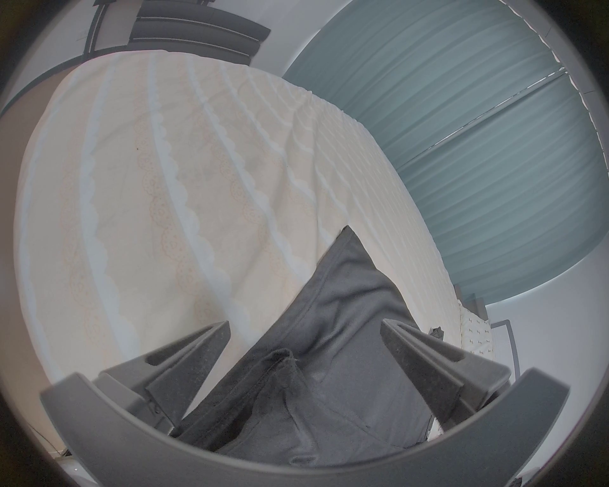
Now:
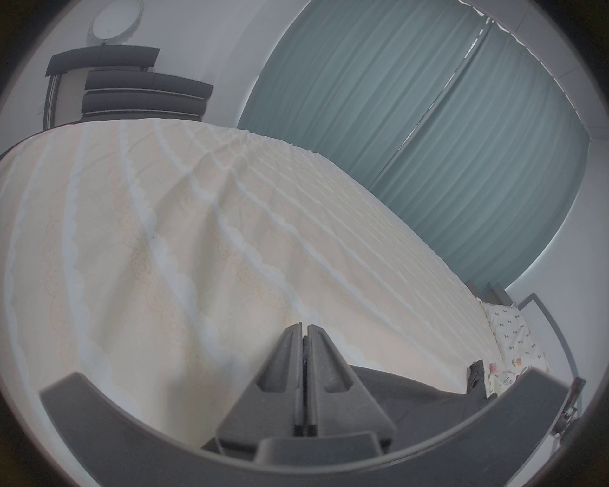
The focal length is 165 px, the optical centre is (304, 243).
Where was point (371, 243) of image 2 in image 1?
[388, 213]
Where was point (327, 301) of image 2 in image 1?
[361, 230]
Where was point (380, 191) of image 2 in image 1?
[406, 175]
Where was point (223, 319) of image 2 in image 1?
[323, 216]
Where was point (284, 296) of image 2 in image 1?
[345, 218]
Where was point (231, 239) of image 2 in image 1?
[321, 179]
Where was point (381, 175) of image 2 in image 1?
[411, 162]
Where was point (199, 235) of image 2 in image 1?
[310, 172]
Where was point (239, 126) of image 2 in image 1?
[286, 73]
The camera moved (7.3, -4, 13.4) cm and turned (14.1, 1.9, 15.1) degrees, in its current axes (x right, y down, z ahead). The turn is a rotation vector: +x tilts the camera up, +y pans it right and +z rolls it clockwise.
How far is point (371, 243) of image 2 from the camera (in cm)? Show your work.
Match in image 1: (388, 213)
Lens distortion: too large to triangulate
Depth by eye ≈ 35.8 cm
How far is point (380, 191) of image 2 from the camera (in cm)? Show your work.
Match in image 1: (406, 175)
Lens distortion: too large to triangulate
Depth by eye ≈ 130.4 cm
